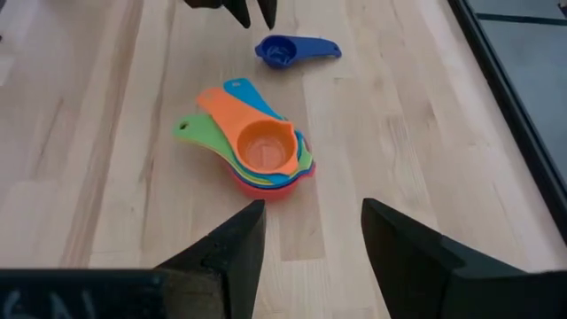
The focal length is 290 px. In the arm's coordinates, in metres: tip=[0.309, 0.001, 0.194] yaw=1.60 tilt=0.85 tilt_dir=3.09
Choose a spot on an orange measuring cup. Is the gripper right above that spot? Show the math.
Orange measuring cup: at (260, 136)
Spot straight below the gripper: (275, 271)
Error right in the picture: about -0.021 m
Error up in the picture: about 0.122 m
Picture right, in the arm's axes = (cos(yaw), sin(yaw)) = (cos(1.60), sin(1.60)) = (-0.029, 1.000)
Picture up, in the arm's axes = (-sin(yaw), cos(yaw)) = (-1.000, -0.029)
Move = error right * picture right + error up * picture up = -0.021 * (-0.029, 1.000) + 0.122 * (-1.000, -0.029) = (-0.121, -0.025) m
Goal = tip + move = (0.309, 0.001) + (-0.121, -0.025) = (0.188, -0.024) m
Distance to move = sqrt((-0.121)^2 + (-0.025)^2) = 0.124 m
Lined up (within 0.02 m)? 0.124 >= 0.02, so no
